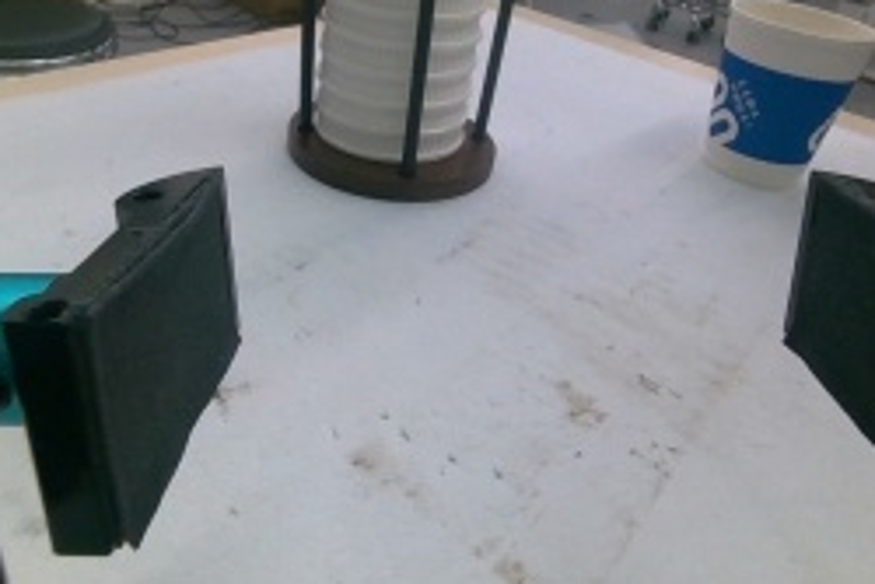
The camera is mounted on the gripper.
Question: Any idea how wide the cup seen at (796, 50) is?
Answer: roughly 6.3 cm

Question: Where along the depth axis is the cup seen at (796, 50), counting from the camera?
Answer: roughly 38.8 cm

